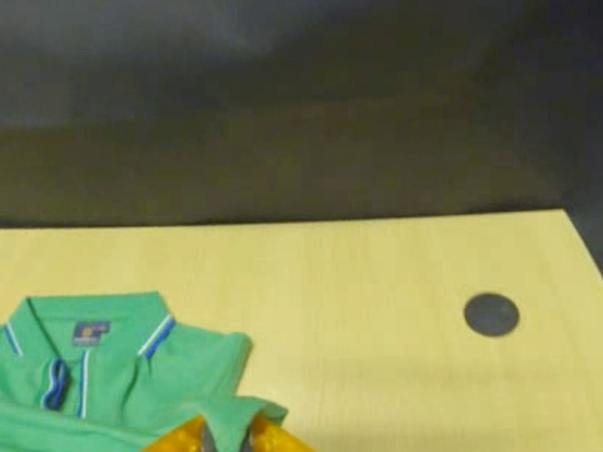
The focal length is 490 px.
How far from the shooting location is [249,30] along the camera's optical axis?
34.7 centimetres

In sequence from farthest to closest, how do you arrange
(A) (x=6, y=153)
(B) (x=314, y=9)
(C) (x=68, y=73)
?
(A) (x=6, y=153) → (C) (x=68, y=73) → (B) (x=314, y=9)

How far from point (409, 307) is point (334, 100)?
0.223 metres

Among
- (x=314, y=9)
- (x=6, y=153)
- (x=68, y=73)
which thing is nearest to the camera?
(x=314, y=9)

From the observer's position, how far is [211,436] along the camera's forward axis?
0.398 feet

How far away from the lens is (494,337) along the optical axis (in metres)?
0.395

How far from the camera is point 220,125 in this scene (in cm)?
42.0

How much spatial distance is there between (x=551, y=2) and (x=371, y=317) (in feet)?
1.159

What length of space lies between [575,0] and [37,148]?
54.4 cm

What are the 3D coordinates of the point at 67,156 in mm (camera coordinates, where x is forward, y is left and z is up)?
(444, 241, 82)

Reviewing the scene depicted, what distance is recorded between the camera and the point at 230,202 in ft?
1.643

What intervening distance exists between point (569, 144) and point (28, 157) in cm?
57.3

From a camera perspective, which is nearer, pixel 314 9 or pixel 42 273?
pixel 314 9

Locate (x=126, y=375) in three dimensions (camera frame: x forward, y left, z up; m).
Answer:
(0.358, 0.141, -0.143)

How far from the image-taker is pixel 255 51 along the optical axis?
0.361m

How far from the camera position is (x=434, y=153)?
449 mm

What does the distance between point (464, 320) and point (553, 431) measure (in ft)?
0.483

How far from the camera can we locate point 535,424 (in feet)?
1.047

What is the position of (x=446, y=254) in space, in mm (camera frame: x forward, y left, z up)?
(483, -154, -34)

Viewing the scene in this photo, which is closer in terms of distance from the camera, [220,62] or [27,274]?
[220,62]

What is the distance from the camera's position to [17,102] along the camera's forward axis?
0.392 metres

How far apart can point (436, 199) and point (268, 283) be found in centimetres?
20.7
